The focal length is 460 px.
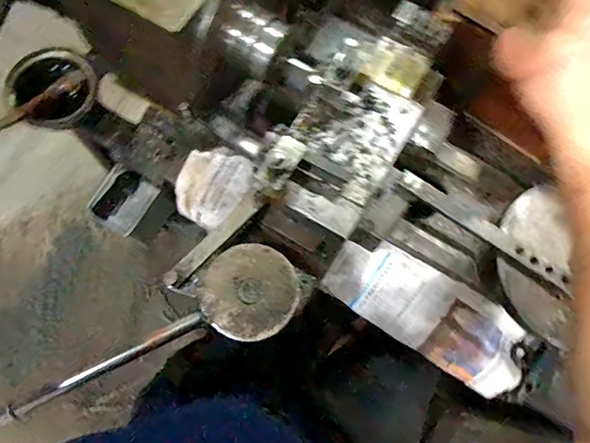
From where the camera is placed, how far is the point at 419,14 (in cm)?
56.7

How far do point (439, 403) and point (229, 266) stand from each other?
79.2 centimetres

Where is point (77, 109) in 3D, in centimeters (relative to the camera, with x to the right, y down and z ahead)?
(-33.7, -17.3, 69.7)

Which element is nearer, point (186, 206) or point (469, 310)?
point (469, 310)

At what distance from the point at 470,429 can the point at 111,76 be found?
1.043m

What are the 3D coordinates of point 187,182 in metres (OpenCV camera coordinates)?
(-0.163, -0.059, 0.686)

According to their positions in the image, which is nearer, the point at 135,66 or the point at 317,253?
the point at 317,253

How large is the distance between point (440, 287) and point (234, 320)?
11.84 inches

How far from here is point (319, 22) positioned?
0.749m

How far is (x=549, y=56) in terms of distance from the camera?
0.298 m

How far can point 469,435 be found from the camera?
1.054 m

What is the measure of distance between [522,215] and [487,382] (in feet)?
0.792

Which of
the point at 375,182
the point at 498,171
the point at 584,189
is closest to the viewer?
the point at 584,189

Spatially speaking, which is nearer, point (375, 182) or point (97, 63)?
point (375, 182)

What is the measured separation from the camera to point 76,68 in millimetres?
686

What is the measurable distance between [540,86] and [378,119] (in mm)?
217

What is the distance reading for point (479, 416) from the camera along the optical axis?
3.466 feet

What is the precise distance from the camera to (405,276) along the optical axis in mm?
631

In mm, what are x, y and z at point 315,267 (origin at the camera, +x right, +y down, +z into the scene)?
(23, 52, 516)

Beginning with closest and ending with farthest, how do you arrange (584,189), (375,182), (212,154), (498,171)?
1. (584,189)
2. (375,182)
3. (498,171)
4. (212,154)

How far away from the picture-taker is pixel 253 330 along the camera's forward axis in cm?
46.9

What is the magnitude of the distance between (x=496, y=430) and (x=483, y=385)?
1.663ft

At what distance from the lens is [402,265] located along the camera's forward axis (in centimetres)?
63.0
